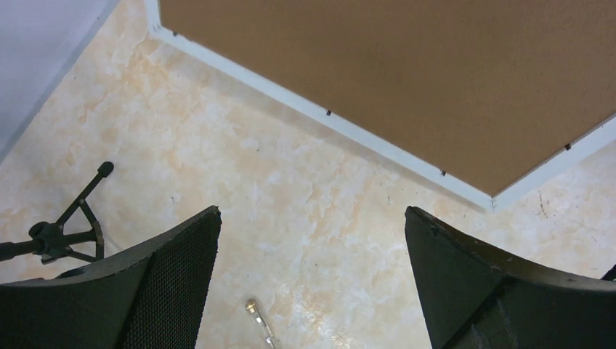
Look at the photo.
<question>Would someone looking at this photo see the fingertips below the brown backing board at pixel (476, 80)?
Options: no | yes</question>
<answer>yes</answer>
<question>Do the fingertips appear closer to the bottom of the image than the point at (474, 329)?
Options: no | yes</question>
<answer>no</answer>
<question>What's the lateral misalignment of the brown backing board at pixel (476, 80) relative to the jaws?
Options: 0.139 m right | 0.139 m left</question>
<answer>0.139 m right</answer>
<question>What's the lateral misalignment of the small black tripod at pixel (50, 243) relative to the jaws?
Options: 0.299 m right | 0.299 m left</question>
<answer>0.299 m left</answer>
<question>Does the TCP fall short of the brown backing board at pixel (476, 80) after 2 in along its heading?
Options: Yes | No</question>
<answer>Yes</answer>
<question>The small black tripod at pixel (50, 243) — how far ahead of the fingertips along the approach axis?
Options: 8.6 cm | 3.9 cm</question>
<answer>8.6 cm</answer>
